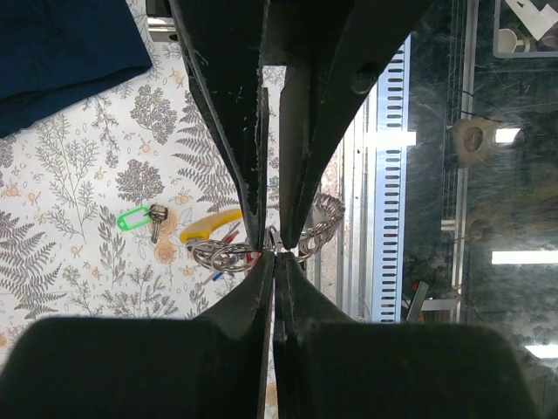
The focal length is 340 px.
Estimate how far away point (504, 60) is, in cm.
42.1
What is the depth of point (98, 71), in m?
0.399
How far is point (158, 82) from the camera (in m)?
0.424
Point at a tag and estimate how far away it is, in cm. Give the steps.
Pixel: (134, 218)
Opposite edges: (118, 225), (147, 213)
Size in the image = √((147 - 118)² + (225 - 213)²) = 31 px
True size ≈ 4.3 cm
Depth = focal length · true size / size in the image = 340 · 4.3 / 31 = 47.2 cm
